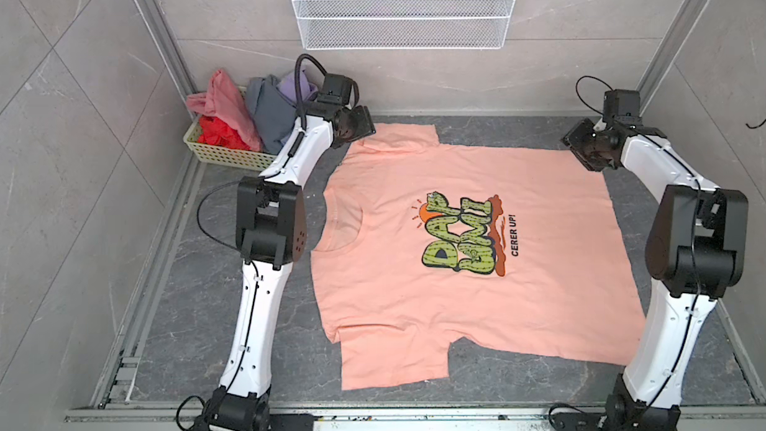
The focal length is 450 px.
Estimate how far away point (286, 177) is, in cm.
68.2
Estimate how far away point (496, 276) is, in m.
0.935
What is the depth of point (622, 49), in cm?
111.2
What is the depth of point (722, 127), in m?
0.961
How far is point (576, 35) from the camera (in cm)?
107.7
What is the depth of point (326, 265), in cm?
95.4
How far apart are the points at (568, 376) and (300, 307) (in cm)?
51.8
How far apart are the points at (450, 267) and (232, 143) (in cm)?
55.8
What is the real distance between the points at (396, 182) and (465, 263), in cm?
26.3
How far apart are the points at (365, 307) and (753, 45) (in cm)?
90.3
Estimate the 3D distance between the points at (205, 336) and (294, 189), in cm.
41.4
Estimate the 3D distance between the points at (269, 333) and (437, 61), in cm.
72.9
